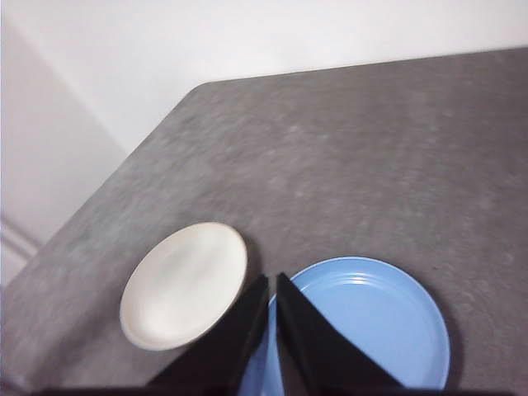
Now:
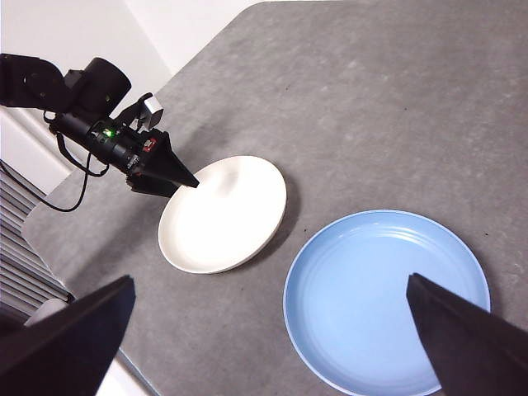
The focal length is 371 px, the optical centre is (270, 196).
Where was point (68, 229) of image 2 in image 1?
[25, 325]
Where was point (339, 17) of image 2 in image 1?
[277, 89]
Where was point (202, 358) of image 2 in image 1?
out of view
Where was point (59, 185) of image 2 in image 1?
[15, 277]
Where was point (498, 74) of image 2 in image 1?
[420, 123]
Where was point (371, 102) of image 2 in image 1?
[315, 160]
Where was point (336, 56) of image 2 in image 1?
[278, 123]
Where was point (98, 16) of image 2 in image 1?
[49, 108]
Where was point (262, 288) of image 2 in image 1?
hidden
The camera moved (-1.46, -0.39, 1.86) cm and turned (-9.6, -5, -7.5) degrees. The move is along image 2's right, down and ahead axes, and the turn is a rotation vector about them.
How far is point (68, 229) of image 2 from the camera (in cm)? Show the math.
Match in image 1: (25, 325)
Lens distortion: small
Without the rotation = (25, 325) rotated by (9.6, 5, 7.5) degrees = (67, 226)
Shift in y = 226 - 229 = -3 px, too small to triangulate
Estimated depth: about 66.2 cm
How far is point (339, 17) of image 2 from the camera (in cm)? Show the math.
Match in image 1: (277, 89)
Lens distortion: small
Without the rotation = (277, 89) rotated by (9.6, 5, 7.5) degrees = (330, 21)
Shift in x = 330 - 339 = -9 px, too small to triangulate
Estimated depth: about 76.0 cm
